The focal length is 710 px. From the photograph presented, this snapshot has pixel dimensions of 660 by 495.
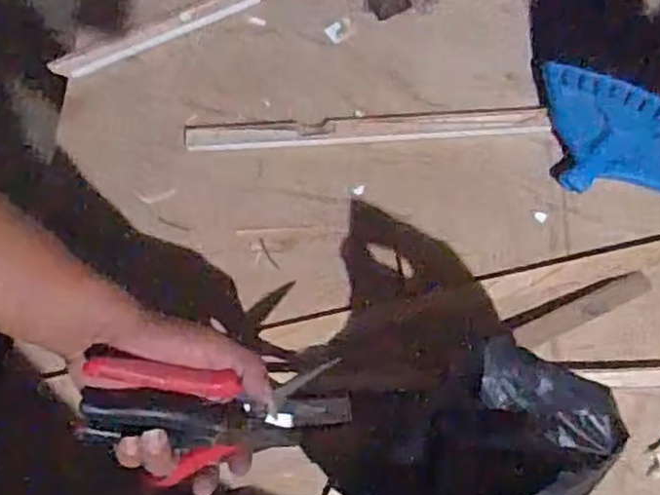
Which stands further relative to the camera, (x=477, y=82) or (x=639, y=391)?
(x=477, y=82)

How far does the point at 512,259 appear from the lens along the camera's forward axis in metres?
0.628

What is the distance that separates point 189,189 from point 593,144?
377 millimetres

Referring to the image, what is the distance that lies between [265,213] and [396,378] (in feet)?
0.642

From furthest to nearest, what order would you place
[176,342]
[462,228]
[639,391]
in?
[462,228], [639,391], [176,342]

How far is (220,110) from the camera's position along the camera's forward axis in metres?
0.684

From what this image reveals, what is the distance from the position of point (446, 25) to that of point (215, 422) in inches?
17.57

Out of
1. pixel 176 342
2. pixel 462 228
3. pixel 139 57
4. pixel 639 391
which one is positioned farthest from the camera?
pixel 139 57

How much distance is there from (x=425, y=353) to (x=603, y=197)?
0.221m

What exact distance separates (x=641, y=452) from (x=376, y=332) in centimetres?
24.3

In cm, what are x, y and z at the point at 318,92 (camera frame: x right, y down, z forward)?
(-1.1, -15.2, 69.3)

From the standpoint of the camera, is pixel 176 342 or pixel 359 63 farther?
pixel 359 63

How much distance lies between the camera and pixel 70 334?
0.478 metres

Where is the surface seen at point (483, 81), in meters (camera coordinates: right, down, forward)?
(0.150, -0.163, 0.679)

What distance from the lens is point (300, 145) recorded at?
0.674 m

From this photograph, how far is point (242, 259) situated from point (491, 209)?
0.233m

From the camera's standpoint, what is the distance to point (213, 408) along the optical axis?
19.45 inches

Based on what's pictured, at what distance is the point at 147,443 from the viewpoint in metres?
0.491

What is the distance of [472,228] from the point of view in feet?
2.095

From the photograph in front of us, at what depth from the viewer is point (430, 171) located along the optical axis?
0.656 metres

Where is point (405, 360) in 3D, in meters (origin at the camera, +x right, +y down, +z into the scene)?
(0.064, 0.095, 0.594)

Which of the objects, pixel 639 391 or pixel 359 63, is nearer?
pixel 639 391

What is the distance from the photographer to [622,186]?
0.630 m
